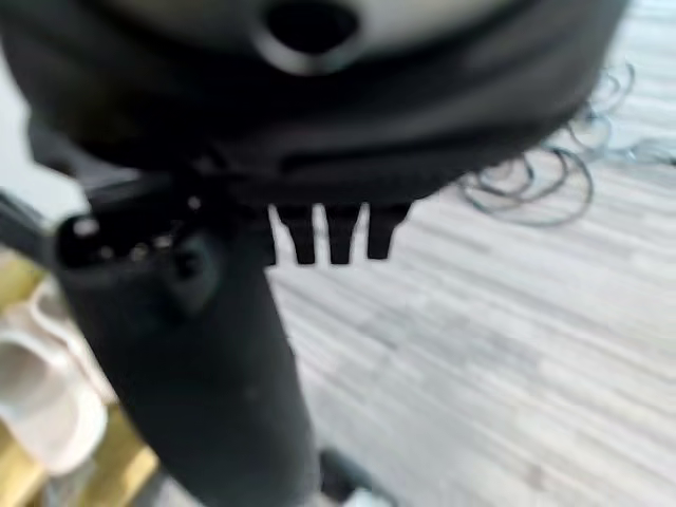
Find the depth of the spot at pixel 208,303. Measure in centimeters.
7.5 cm
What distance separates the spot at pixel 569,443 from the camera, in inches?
18.5 in
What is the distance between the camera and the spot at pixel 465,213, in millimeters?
707 mm
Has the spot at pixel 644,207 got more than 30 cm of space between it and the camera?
Yes
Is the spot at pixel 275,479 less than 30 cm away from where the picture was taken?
Yes
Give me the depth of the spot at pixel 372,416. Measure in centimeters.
54.7 cm
